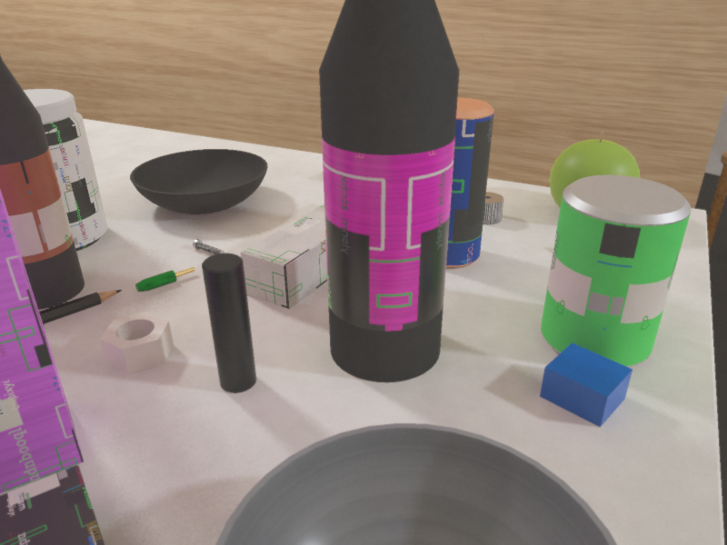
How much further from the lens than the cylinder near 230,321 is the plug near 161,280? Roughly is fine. Roughly 14 centimetres.
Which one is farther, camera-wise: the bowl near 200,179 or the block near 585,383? The bowl.
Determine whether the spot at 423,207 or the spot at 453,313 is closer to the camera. The spot at 423,207.
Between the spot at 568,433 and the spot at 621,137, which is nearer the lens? The spot at 568,433.
